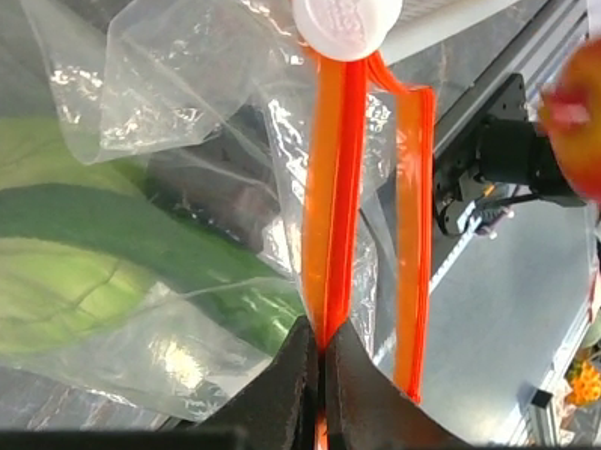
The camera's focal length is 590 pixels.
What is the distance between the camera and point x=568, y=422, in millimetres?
Around 1313 millimetres.
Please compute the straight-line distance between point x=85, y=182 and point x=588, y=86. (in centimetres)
Around 23.2 centimetres.
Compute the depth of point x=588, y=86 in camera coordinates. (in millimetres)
Around 200 millimetres.
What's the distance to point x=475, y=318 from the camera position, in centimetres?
Around 67.3 centimetres.
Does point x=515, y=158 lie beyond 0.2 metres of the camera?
Yes.
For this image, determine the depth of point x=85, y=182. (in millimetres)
Around 301 millimetres.
